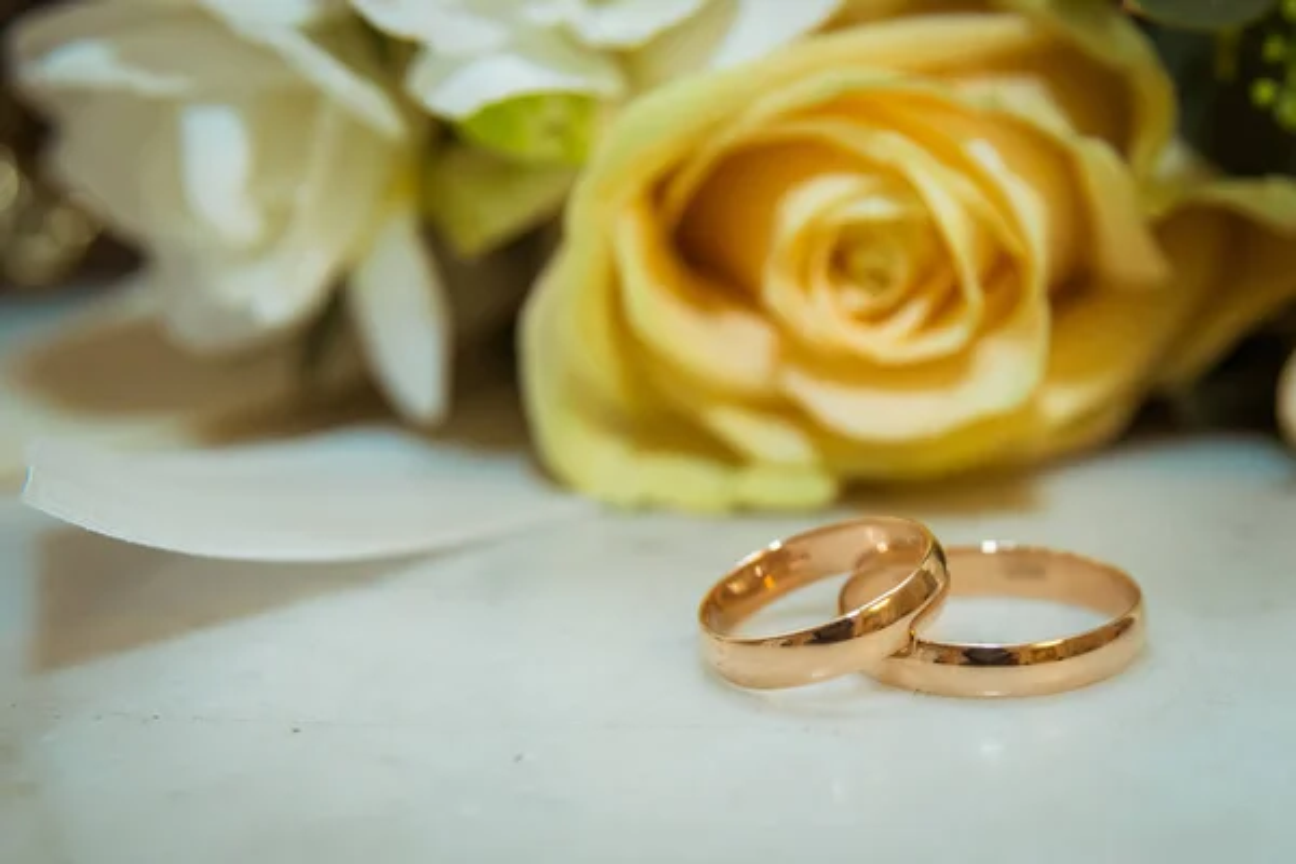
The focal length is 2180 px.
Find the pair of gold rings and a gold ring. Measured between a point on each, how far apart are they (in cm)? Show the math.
Pair of gold rings: at (914, 603), depth ≈ 15.2 cm
Gold ring: at (1016, 657), depth ≈ 14.8 cm
Difference in the image plane ≈ 0.7 cm
Depth difference = 15.2 − 14.8 = 0.4 cm
Distance = √(difference in the image plane² + depth difference²) = √(0.7² + 0.4²) = 0.8 cm
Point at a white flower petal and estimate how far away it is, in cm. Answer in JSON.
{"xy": [301, 495], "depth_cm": 18.8}
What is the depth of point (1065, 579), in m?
0.169
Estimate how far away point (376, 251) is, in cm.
20.0
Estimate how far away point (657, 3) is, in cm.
17.8
